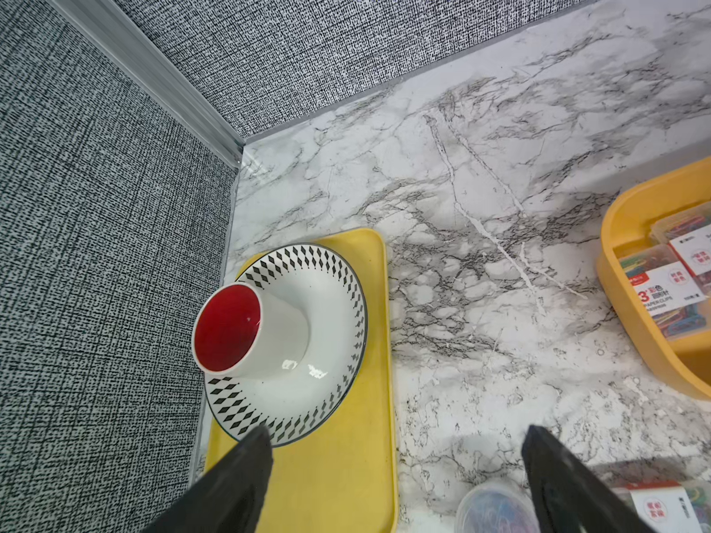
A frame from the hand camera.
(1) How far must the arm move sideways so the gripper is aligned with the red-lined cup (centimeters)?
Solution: 16.3 cm to the left
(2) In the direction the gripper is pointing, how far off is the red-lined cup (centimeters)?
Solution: 19.6 cm
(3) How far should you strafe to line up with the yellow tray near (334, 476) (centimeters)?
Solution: 5.5 cm to the left
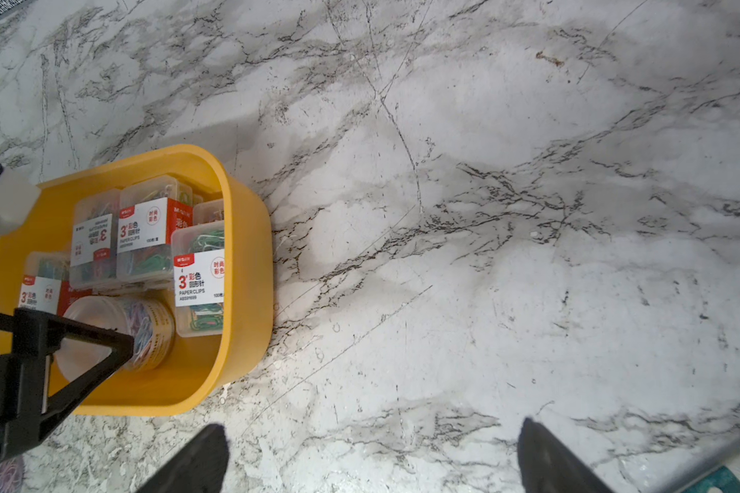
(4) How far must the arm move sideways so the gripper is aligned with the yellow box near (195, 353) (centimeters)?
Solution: 14.9 cm to the left
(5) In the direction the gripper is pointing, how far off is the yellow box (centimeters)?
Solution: 15.4 cm
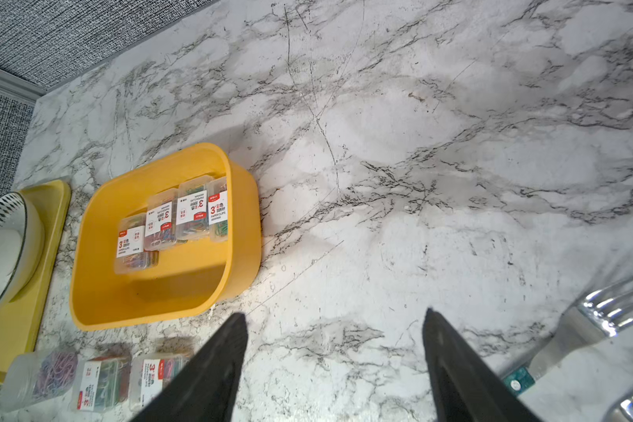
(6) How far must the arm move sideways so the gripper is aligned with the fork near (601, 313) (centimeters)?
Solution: 19.0 cm to the right
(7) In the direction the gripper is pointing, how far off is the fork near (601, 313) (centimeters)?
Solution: 6.8 cm
